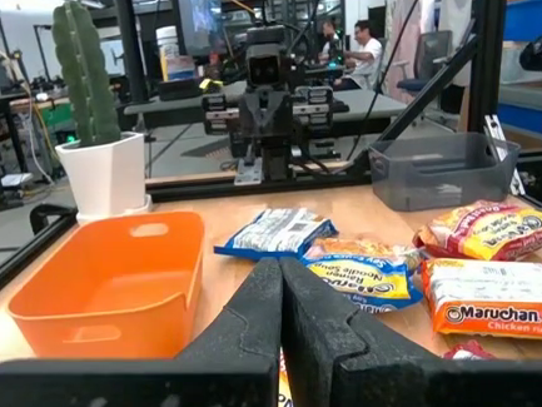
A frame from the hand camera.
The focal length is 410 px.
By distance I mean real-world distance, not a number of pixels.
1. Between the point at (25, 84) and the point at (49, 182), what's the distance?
approx. 110.5 cm
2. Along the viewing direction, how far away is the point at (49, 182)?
approx. 428.6 cm
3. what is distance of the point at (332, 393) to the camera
approx. 6.4 cm
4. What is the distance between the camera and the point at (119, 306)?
approx. 42.8 cm
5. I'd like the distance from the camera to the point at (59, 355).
approx. 30.0 cm
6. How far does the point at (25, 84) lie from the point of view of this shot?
approx. 428.2 cm
